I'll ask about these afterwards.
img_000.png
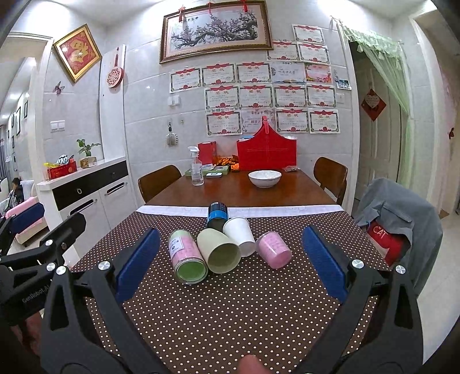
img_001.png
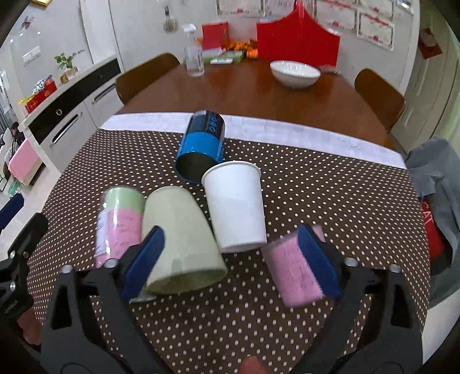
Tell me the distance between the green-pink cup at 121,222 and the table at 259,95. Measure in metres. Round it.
0.4 m.
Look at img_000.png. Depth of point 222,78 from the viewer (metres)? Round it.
1.3 m.
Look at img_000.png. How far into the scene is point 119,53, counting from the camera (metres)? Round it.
1.2 m.
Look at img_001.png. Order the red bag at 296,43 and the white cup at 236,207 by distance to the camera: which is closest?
The white cup.
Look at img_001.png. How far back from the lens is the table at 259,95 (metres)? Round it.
0.5 m.
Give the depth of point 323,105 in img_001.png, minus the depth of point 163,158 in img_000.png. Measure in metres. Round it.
-1.1 m.
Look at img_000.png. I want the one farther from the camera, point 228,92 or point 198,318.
Point 228,92.
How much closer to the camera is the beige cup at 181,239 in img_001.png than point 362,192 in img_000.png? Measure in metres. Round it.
1.9 m.
